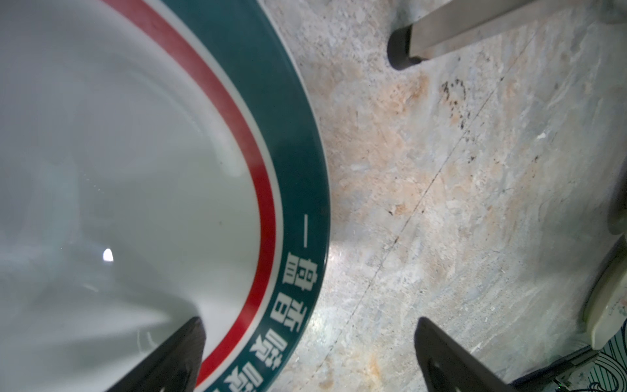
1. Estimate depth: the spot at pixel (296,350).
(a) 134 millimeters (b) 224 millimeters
(a)
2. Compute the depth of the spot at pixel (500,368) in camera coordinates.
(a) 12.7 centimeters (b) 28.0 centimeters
(b)
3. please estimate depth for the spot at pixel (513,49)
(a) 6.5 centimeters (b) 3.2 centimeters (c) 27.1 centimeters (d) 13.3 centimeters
(d)
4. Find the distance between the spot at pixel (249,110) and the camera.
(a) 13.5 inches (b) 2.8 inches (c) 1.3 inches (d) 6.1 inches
(b)
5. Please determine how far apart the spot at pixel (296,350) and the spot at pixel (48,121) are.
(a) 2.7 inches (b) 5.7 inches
(b)
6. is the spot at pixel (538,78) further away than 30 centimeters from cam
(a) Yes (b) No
(b)
